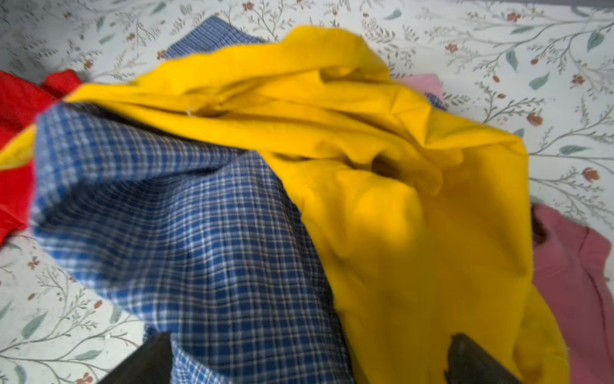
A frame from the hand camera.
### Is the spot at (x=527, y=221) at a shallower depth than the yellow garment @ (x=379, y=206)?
no

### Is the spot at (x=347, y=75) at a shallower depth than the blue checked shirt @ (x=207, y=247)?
no

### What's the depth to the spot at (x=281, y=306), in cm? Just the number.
12.6

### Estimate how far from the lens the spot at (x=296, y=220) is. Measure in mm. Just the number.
153

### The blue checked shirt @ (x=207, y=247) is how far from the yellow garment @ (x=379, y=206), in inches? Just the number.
3.2

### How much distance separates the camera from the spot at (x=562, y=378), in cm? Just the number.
14.5

